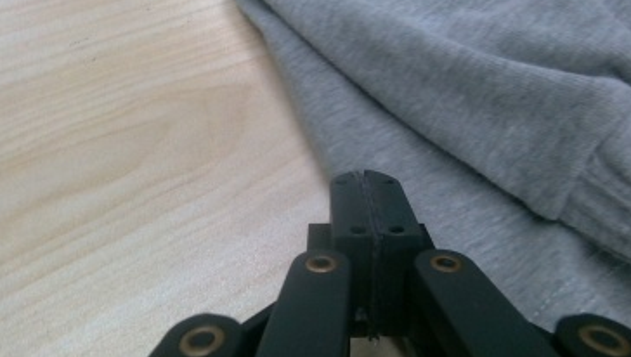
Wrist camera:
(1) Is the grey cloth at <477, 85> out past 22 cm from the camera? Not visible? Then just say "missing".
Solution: no
